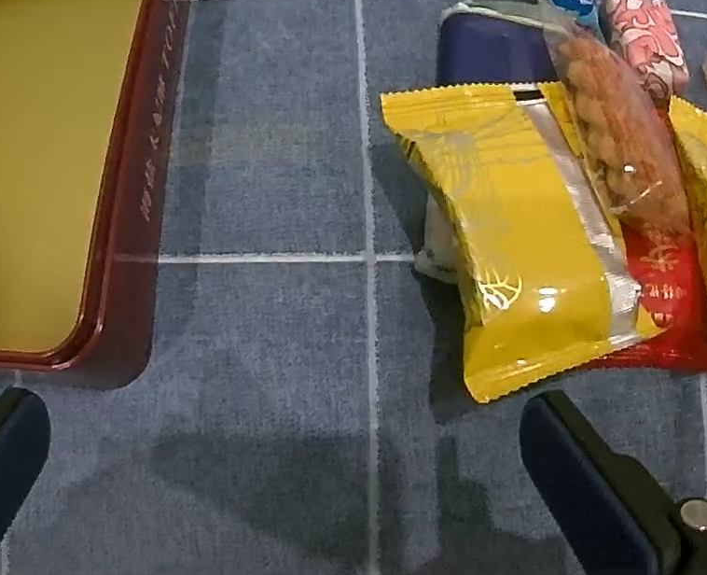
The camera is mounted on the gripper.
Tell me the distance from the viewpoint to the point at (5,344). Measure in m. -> 0.180 meters
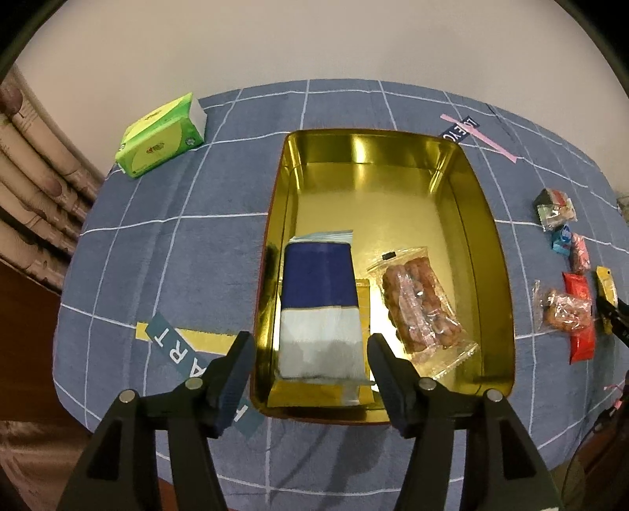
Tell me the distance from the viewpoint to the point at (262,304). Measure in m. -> 0.150 meters
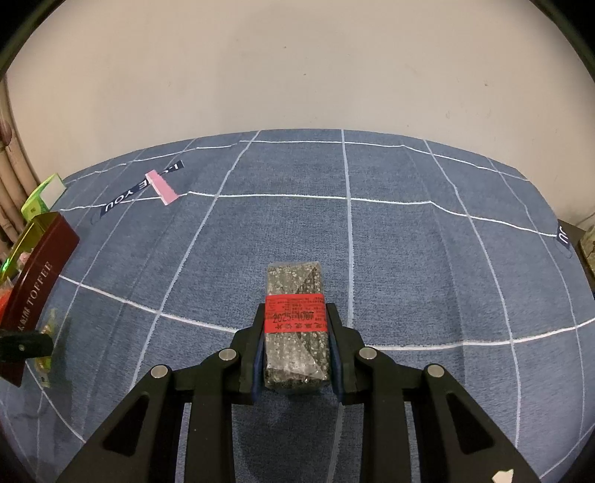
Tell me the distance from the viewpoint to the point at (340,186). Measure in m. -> 0.205 meters
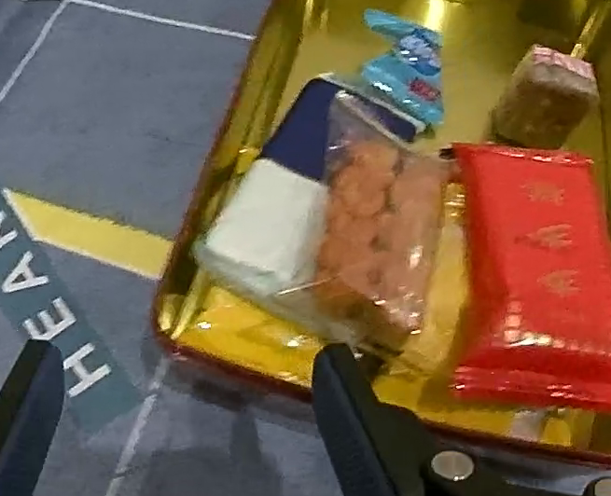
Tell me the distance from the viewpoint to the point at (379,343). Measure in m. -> 0.166 meters
